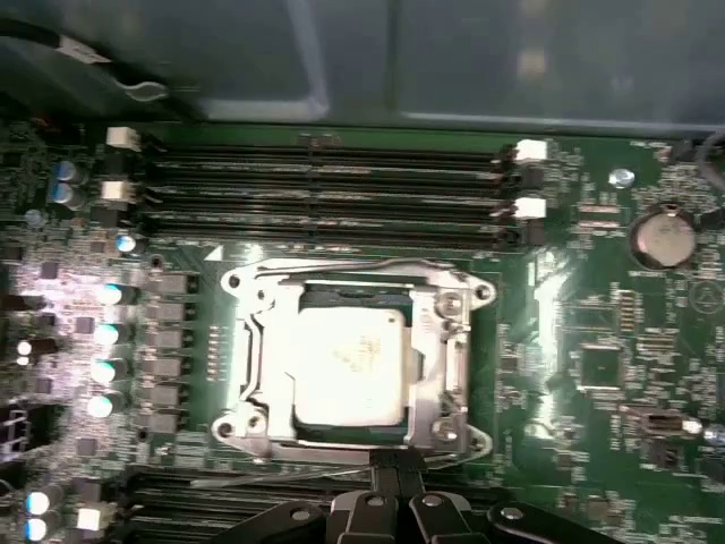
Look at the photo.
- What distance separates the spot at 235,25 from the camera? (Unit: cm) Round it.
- Relative to the camera, the spot at 235,25 sits at a depth of 12cm.
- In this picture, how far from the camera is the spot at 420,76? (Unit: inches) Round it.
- The camera is separated from the spot at 420,76 by 6in.
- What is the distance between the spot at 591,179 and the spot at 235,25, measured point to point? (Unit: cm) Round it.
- The spot at 591,179 and the spot at 235,25 are 14cm apart.
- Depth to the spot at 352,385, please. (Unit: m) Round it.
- From the viewpoint of this photo, the spot at 352,385 is 0.16m away.
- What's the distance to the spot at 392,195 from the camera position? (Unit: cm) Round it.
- The spot at 392,195 appears at a camera distance of 17cm.
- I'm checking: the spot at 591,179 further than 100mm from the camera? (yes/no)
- yes
